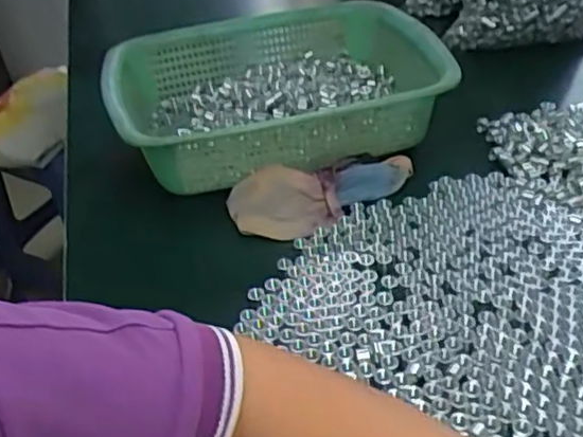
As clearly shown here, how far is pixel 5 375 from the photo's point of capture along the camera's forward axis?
239 millimetres

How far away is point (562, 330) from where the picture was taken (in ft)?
1.487

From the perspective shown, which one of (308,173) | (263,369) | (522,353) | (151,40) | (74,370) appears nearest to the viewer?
(74,370)

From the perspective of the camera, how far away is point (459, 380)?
43.1 centimetres

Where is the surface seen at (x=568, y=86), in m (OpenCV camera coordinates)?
(0.291, -0.139, 0.717)

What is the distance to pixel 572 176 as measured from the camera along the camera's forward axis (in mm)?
572

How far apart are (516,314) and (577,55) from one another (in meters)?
0.414

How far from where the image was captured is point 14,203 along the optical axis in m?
1.560

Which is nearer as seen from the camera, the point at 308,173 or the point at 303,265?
the point at 303,265

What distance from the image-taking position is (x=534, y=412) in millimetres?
408

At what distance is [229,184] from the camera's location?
0.588 m

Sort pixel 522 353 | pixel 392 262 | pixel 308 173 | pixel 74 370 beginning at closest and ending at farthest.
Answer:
1. pixel 74 370
2. pixel 522 353
3. pixel 392 262
4. pixel 308 173

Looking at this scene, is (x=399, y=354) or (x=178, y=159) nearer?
(x=399, y=354)

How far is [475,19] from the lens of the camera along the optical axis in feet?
2.495

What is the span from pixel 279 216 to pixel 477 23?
1.172ft

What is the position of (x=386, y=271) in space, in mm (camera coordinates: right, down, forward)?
(71, 40, 513)

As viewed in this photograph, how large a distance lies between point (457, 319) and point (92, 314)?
0.882 ft

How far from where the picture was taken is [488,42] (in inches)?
30.43

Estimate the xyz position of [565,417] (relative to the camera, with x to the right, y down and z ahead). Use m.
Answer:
(0.163, 0.118, 0.403)

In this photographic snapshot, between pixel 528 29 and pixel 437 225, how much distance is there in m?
0.326

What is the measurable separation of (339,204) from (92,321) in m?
0.322

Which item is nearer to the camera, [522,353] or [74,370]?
[74,370]

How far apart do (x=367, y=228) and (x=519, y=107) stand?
23.5 cm
